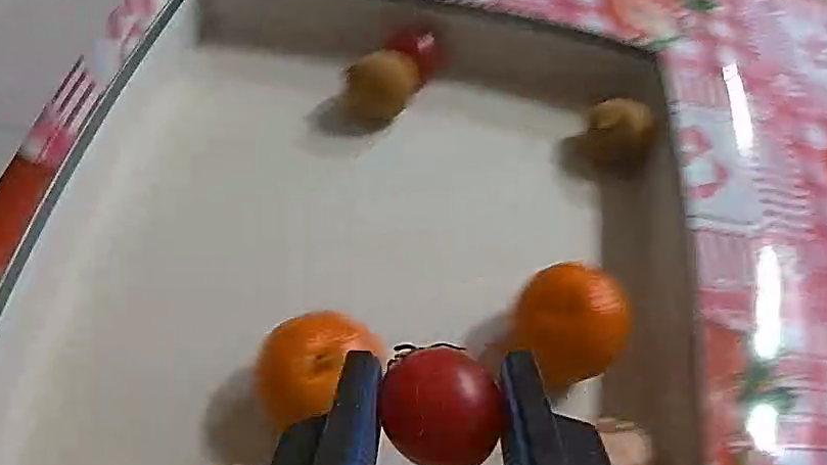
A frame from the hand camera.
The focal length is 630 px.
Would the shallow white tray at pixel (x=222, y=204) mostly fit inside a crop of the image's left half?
yes
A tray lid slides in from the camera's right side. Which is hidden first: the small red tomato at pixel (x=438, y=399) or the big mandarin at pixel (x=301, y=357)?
the small red tomato
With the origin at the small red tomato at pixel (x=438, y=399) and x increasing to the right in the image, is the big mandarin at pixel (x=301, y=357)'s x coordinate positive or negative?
negative
